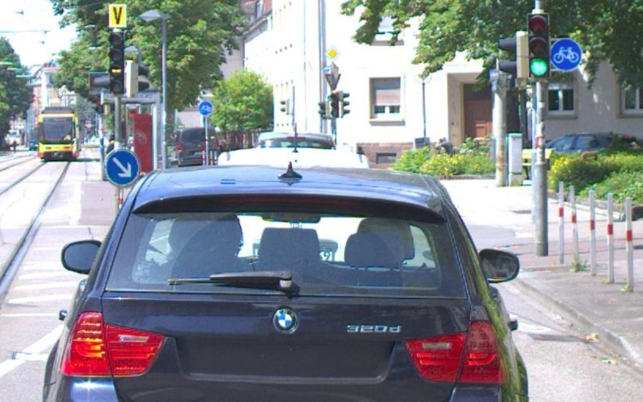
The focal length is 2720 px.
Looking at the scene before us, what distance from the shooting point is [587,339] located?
22.0 m

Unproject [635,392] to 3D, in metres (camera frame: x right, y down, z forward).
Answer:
(2.03, 1.23, 17.67)

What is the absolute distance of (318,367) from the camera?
29.8ft

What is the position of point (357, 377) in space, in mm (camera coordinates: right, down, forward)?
(120, 584, 9079)

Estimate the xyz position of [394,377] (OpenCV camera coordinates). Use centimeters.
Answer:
(24, 58, 901)

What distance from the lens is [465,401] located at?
29.6 feet

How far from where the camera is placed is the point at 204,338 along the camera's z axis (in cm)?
903

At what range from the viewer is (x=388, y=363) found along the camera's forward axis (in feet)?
29.8

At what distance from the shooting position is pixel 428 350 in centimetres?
901

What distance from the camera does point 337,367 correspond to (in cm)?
911

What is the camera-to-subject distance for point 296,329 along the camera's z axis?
29.5ft

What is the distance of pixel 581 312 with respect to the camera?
82.4ft
